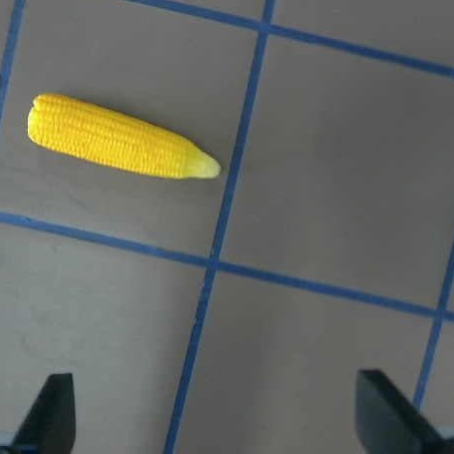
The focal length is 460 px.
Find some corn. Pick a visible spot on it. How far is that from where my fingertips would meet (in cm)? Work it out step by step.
Where the fingertips would meet: at (210, 381), depth ~ 16.0 cm
Corn: at (67, 125), depth ~ 41.6 cm
Ahead = object depth - fingertip depth = 41.6 - 16.0 = 25.6 cm
Right of the fingertips ~ -11.1 cm
Down from the fingertips ~ -13.8 cm
Total distance = sqrt(ahead**2 + right**2 + down**2) = sqrt(25.6**2 + (-11.1)**2 + (-13.8)**2) = 31.1 cm
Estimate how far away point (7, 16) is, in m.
0.453
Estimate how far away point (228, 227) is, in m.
0.467
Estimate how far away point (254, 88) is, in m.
0.461
